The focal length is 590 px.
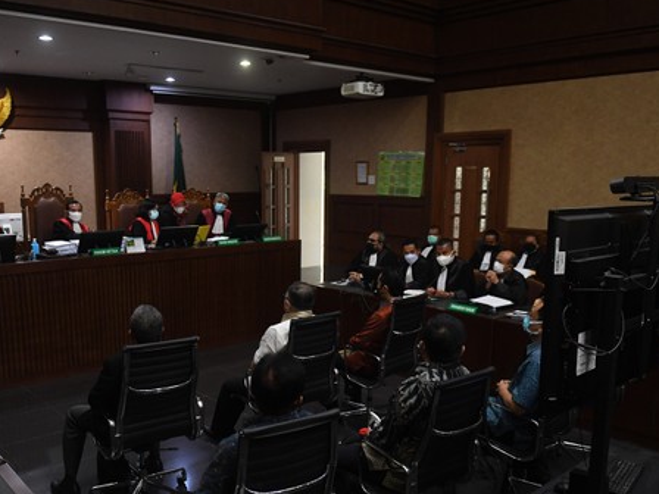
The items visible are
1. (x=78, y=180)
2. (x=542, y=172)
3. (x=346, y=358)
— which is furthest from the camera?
(x=78, y=180)

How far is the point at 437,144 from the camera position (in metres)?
7.80

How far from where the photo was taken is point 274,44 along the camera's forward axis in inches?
219

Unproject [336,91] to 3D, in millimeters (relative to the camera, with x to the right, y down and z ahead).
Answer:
(92, -2402, 9094)

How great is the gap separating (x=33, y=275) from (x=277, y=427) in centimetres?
348

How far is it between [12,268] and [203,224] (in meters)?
3.23

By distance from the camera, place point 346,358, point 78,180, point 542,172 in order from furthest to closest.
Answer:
point 78,180
point 542,172
point 346,358

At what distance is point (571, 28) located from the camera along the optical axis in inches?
251

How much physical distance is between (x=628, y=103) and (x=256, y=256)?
4082mm

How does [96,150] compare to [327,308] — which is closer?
[327,308]

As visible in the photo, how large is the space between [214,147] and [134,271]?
507cm

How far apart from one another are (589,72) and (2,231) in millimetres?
6255

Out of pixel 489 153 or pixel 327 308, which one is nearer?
pixel 327 308

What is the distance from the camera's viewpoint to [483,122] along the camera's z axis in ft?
24.1

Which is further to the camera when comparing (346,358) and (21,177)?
(21,177)

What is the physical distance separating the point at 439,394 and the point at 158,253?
11.7ft

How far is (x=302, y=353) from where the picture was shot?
325 cm

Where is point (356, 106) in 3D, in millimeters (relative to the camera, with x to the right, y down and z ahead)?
(397, -2107, 8841)

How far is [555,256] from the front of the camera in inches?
65.2

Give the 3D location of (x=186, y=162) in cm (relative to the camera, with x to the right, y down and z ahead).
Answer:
(-235, -139, 942)

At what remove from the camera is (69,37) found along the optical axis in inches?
210

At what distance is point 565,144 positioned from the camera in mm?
6676

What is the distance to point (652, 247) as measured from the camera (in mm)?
1870
